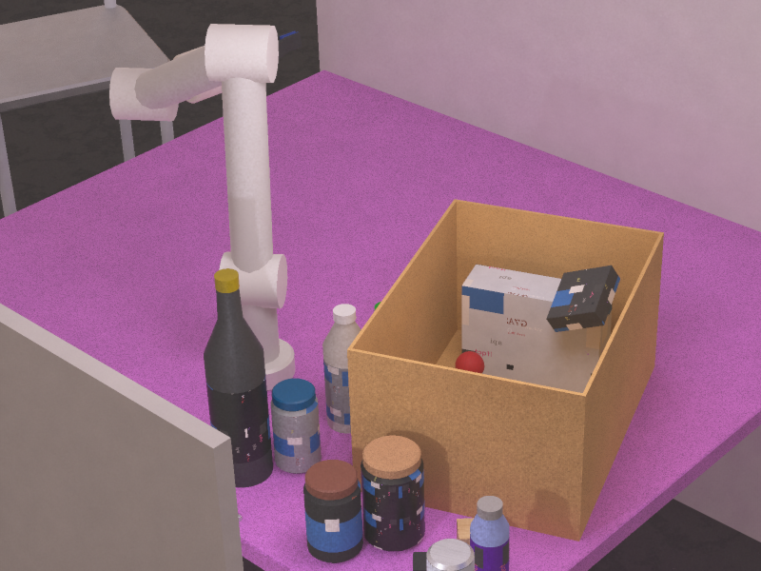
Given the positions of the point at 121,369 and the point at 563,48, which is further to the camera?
the point at 563,48

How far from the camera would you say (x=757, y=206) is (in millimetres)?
2644

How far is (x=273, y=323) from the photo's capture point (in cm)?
230.2

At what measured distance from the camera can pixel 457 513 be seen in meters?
2.086

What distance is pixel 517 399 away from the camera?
1.958 m

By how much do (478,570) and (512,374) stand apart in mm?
419

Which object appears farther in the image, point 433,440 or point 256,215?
point 256,215

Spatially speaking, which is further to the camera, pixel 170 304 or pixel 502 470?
pixel 170 304

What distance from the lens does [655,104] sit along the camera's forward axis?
2.702m

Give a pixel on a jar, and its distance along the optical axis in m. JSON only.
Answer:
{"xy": [393, 493], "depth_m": 1.974}

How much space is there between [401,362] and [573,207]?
2.748 feet

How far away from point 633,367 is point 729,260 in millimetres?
481

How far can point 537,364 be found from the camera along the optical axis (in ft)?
7.492

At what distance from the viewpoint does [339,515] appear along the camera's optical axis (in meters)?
1.969

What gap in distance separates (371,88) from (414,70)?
129 millimetres

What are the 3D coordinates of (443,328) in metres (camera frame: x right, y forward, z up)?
(0.091, 2.372, -0.062)

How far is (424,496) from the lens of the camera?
2.091 m

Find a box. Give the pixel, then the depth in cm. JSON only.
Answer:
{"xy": [583, 299], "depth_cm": 217.4}

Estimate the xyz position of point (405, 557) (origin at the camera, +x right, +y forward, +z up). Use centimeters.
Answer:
(3.1, 202.0, -33.2)
